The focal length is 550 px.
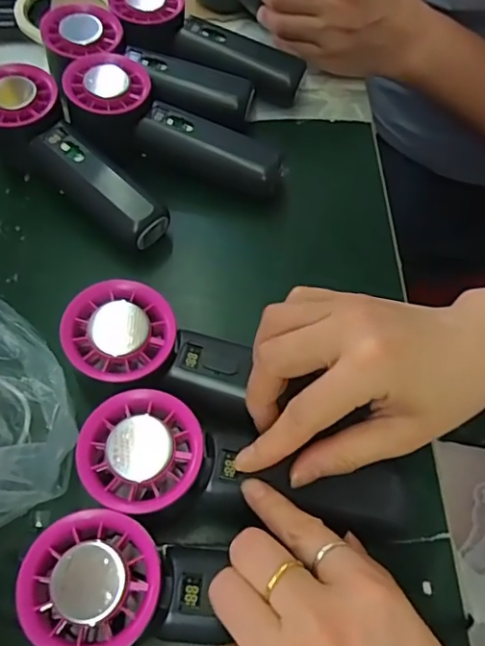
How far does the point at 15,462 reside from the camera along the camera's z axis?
26.2 cm

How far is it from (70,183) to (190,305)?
0.378 feet

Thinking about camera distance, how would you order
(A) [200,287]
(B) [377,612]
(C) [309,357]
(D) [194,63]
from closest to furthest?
(B) [377,612], (C) [309,357], (A) [200,287], (D) [194,63]

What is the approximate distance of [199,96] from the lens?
407 millimetres

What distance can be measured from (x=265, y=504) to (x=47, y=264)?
219mm

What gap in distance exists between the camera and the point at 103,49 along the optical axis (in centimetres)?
39.3

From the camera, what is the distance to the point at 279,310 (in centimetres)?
26.5

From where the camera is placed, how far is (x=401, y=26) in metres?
0.408

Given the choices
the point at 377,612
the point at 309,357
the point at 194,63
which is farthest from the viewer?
the point at 194,63

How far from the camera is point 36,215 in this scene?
0.377m

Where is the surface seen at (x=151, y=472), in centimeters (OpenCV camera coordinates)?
(-4.1, 6.7, 24.8)

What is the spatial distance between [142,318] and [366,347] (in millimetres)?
117

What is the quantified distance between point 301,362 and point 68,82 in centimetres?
25.9

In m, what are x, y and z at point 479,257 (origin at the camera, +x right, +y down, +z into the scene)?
(0.261, -0.073, 0.608)

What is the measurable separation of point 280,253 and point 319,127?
122 millimetres

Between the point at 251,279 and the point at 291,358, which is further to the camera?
the point at 251,279

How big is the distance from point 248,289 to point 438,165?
0.328 metres

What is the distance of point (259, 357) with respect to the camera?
253mm

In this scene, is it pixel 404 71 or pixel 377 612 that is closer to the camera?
pixel 377 612

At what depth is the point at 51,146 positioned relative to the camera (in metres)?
0.362

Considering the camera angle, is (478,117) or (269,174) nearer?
(269,174)

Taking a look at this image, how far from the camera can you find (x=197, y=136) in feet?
1.241

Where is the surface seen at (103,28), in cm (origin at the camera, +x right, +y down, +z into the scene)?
(-10.2, -21.6, 40.1)
